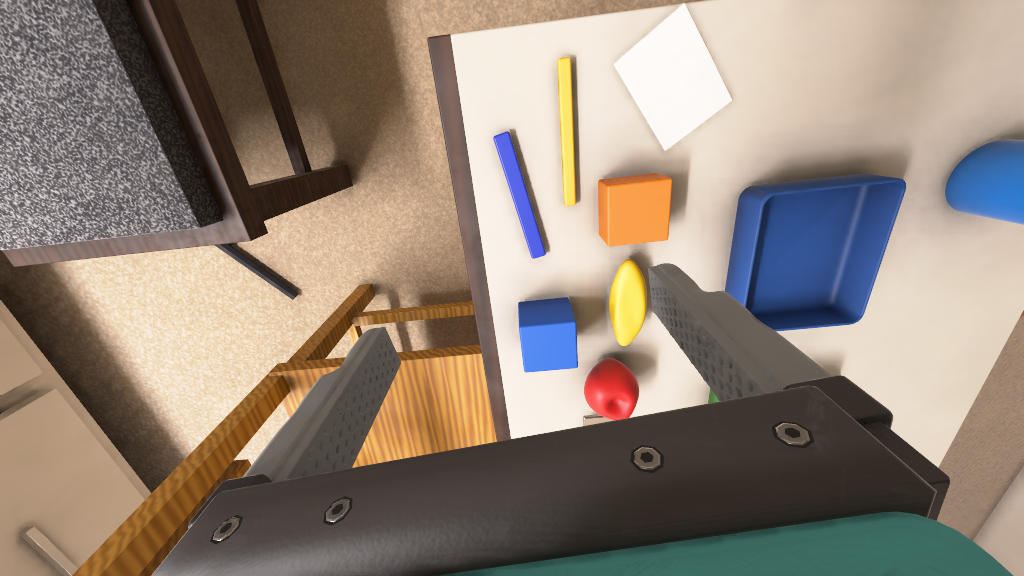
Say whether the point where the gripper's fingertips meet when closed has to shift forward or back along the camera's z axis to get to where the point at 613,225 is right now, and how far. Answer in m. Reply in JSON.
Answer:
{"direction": "forward", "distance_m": 0.138}

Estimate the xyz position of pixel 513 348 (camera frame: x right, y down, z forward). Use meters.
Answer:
(0.002, 0.064, 0.381)

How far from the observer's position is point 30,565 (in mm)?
1038

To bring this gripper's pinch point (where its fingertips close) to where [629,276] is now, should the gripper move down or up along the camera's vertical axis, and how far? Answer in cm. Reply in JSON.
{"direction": "up", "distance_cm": 2.3}

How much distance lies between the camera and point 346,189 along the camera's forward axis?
41.56 inches

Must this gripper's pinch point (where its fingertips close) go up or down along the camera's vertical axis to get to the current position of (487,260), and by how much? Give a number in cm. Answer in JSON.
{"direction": "up", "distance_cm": 3.9}

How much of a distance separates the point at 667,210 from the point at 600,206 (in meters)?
0.05

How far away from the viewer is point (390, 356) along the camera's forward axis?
153 millimetres

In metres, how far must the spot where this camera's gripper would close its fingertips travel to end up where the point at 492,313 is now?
0.21

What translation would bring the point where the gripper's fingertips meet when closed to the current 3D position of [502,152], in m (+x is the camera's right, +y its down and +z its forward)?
(-0.010, -0.123, 0.141)

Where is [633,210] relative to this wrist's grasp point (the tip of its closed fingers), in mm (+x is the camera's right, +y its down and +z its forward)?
(94, -74, 133)

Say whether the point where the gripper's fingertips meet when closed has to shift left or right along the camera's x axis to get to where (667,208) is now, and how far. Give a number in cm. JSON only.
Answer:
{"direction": "right", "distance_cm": 12.1}

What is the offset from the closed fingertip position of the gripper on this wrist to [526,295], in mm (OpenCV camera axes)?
(12, -5, 203)

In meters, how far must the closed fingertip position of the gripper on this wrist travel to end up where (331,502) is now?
0.10

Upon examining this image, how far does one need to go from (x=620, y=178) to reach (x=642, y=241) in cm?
5.6

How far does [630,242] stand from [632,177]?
54 millimetres

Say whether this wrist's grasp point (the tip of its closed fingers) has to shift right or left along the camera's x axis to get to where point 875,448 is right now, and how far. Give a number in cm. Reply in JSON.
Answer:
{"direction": "right", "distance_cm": 4.6}

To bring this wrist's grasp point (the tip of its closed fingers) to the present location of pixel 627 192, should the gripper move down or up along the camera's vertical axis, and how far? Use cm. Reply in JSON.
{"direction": "up", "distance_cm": 8.7}

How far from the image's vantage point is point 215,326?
124.7 cm

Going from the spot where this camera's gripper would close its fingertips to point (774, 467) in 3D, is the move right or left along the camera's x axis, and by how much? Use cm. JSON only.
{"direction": "right", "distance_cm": 3.3}
